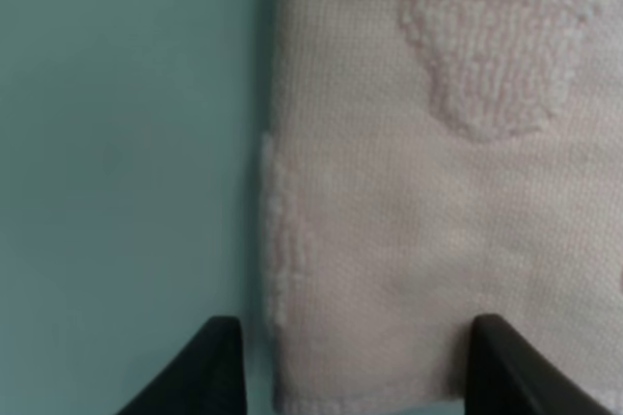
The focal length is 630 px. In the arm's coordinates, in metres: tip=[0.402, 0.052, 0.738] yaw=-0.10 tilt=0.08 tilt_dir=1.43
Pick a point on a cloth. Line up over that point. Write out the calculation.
Cloth: pixel (464, 144)
Where the gripper would land: (347, 333)
Gap right in the image ~ 0.019 m
Gap up in the image ~ 0.037 m
Image right, in the arm's axes = (cos(yaw), sin(yaw)) = (cos(-0.10), sin(-0.10)) = (0.995, -0.100)
Image up, in the arm's axes = (-sin(yaw), cos(yaw)) = (0.100, 0.995)
Move = gap right * image right + gap up * image up = 0.019 * (0.995, -0.100) + 0.037 * (0.100, 0.995) = (0.023, 0.035) m
Goal = tip + move = (0.402, 0.052) + (0.023, 0.035) = (0.425, 0.087) m
Distance to move = sqrt(0.023**2 + 0.035**2) = 0.042 m
Already lined up (within 0.02 m)? 0.042 >= 0.02, so no
